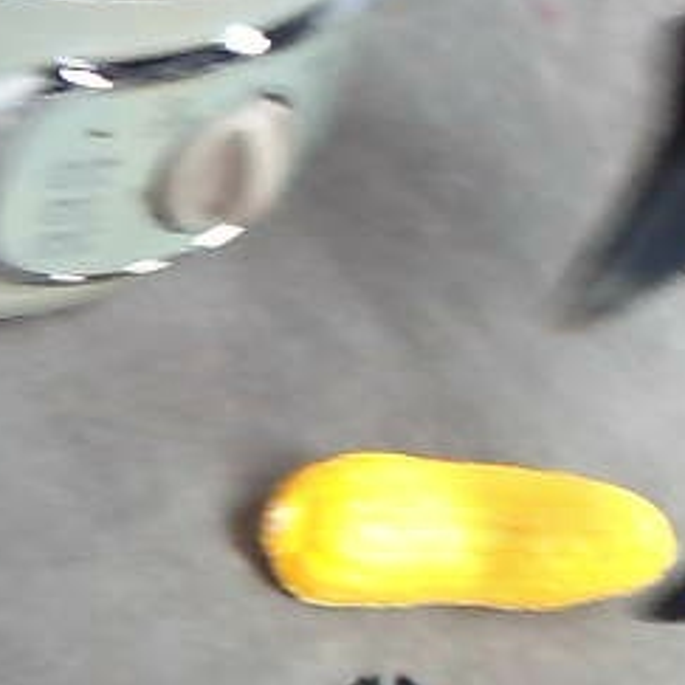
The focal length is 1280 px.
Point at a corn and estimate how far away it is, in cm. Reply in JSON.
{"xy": [365, 531], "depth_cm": 35.0}
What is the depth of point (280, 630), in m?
0.36
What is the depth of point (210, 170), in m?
0.31
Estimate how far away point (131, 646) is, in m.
0.34
